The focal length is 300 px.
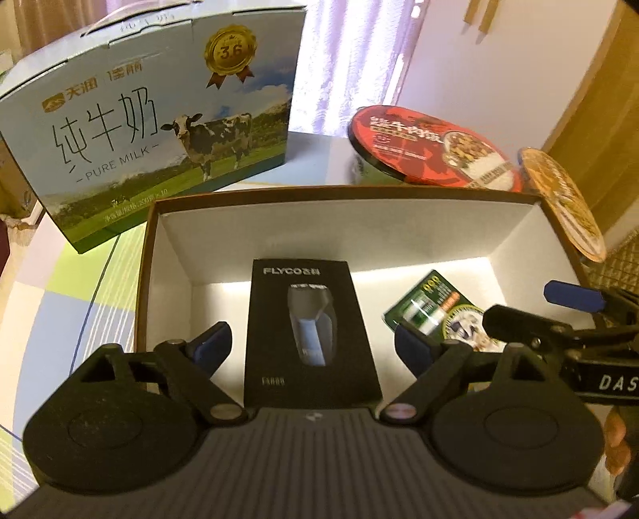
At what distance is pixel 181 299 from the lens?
21.4 cm

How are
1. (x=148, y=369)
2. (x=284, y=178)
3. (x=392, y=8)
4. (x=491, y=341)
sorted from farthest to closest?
(x=392, y=8), (x=284, y=178), (x=491, y=341), (x=148, y=369)

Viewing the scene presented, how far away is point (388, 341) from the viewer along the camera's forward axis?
260 millimetres

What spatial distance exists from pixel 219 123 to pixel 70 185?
0.155m

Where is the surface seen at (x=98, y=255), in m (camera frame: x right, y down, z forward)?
(-0.235, -0.002, 0.259)

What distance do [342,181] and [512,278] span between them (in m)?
0.236

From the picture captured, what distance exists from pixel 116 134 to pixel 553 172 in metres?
0.527

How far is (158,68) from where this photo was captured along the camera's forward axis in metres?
0.176

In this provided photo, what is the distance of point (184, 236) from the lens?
20.1cm

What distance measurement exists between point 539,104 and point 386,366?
531 mm

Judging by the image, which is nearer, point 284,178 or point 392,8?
point 284,178

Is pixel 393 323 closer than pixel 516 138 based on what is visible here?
Yes

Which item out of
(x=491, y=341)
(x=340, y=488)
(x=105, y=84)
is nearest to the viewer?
(x=340, y=488)

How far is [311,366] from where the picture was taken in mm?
169

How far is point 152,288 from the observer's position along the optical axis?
152 millimetres

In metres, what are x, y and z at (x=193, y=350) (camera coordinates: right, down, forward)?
(-0.045, 0.034, 0.098)

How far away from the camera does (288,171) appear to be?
1.177ft

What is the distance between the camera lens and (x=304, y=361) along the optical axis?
0.560ft

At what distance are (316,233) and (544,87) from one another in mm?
522

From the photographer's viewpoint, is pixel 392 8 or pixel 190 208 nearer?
pixel 190 208

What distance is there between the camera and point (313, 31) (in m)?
0.883

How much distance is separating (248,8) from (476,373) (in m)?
0.285

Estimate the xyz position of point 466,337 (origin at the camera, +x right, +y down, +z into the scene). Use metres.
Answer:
(0.144, 0.078, 0.258)
